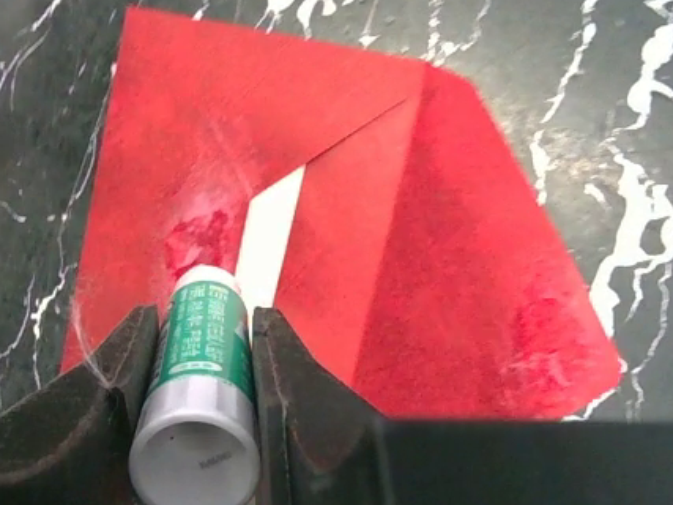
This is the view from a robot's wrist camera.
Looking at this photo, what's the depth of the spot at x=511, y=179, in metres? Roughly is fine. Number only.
0.23
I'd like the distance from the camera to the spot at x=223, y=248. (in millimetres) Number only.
248
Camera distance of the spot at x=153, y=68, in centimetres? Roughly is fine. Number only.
24
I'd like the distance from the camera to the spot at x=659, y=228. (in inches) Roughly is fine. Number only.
10
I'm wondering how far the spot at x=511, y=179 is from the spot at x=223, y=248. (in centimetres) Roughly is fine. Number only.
10
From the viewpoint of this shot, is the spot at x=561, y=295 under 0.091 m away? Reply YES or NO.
NO
